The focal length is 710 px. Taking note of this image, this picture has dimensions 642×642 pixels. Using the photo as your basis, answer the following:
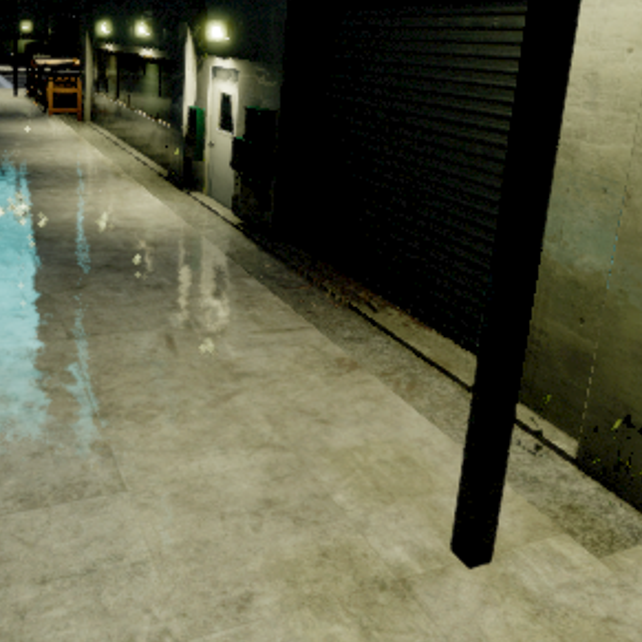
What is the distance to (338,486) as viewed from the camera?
507 cm

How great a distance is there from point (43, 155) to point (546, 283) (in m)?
13.1

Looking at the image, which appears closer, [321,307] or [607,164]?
[607,164]

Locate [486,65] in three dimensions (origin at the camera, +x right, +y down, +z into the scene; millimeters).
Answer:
(1599, -2544, 6784)

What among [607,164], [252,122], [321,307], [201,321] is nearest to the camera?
[607,164]

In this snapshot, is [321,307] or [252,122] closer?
[321,307]

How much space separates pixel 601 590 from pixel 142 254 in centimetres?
672

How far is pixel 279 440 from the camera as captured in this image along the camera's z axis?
5509 millimetres

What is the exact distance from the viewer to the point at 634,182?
504cm

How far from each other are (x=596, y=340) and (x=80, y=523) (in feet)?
13.1

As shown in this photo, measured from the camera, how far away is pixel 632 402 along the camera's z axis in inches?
212

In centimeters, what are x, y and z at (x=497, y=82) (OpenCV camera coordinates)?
(167, -233, 669)

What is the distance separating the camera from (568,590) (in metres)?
4.44

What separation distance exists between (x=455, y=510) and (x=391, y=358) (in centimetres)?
301

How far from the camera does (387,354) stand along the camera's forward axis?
7516 millimetres

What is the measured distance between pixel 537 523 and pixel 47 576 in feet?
9.90

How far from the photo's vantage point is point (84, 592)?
3.92 metres

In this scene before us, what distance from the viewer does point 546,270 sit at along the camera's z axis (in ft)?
20.2

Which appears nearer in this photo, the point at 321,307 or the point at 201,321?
the point at 201,321

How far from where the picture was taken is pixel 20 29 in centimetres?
4768

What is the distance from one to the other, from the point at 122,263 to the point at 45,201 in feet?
12.0

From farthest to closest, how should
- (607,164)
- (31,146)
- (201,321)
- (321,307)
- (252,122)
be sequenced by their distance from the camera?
(31,146), (252,122), (321,307), (201,321), (607,164)

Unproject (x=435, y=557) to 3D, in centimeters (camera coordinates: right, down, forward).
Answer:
(64, 133, 454)
